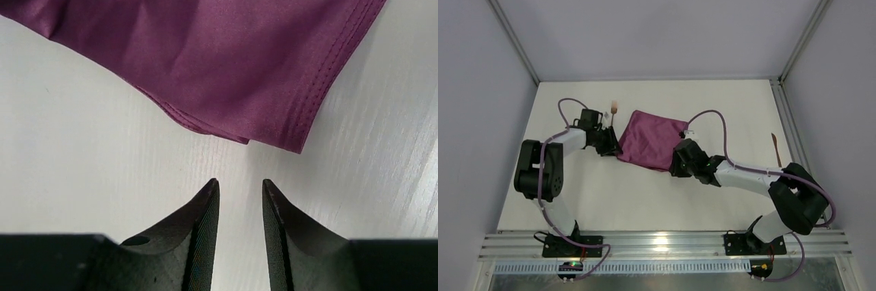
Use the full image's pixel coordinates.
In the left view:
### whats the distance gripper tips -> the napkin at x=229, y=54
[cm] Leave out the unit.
8.0

